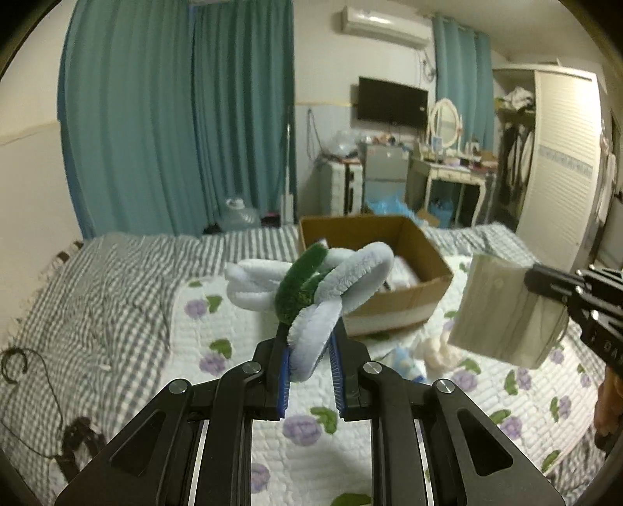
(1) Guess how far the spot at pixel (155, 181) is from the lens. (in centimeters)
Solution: 123.5 cm
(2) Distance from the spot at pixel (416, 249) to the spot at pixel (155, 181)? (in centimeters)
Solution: 150.3 cm
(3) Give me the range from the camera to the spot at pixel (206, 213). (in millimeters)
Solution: 2181 mm
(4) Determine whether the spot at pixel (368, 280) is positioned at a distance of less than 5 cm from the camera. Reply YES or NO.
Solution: NO
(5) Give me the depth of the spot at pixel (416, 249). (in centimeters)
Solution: 42.2 cm
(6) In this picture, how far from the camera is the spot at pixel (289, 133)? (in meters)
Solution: 1.967 m
